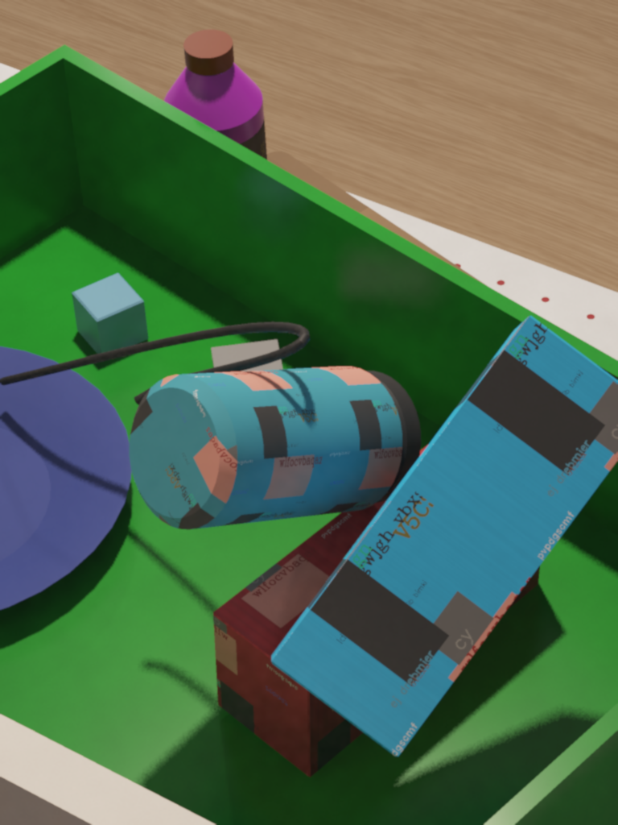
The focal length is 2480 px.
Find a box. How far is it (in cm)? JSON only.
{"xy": [458, 537], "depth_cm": 115.6}
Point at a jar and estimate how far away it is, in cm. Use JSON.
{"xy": [271, 444], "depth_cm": 119.1}
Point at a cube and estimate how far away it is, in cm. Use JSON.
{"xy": [110, 314], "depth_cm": 149.2}
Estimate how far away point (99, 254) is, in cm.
158.3
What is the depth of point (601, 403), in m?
1.160
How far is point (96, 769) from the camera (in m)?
0.788
